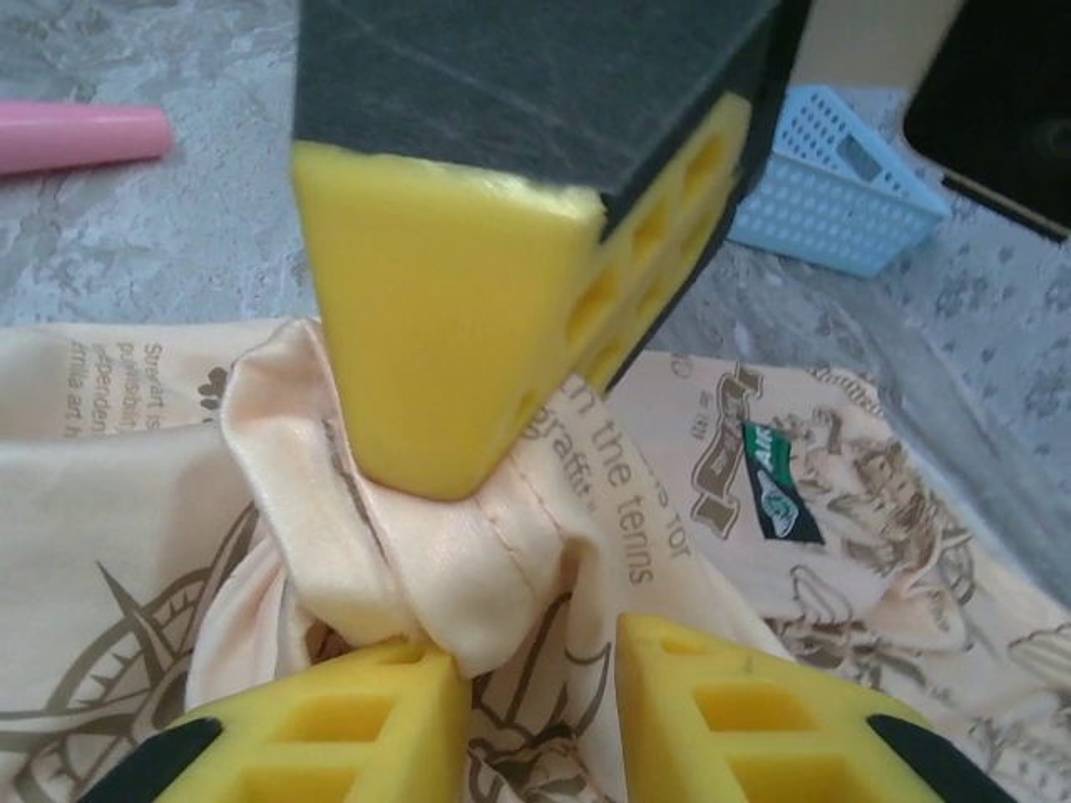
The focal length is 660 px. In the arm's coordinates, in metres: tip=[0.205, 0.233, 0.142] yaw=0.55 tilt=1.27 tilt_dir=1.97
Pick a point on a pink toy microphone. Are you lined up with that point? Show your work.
Pink toy microphone: pixel (42, 134)
Where the gripper would land if lowered vertically: (545, 649)
Gap right in the picture: about -0.174 m
Gap up in the picture: about 0.221 m
Picture right, in the arm's axes = (cos(yaw), sin(yaw)) = (cos(0.55), sin(0.55)) = (0.853, 0.523)
Picture up, in the arm's axes = (-sin(yaw), cos(yaw)) = (-0.523, 0.853)
Move = gap right * picture right + gap up * picture up = -0.174 * (0.853, 0.523) + 0.221 * (-0.523, 0.853) = (-0.264, 0.098) m
Goal = tip + move = (0.205, 0.233) + (-0.264, 0.098) = (-0.059, 0.331) m
Distance to move = sqrt((-0.264)^2 + 0.098^2) = 0.282 m
Lined up (within 0.02 m)? 0.282 >= 0.02, so no
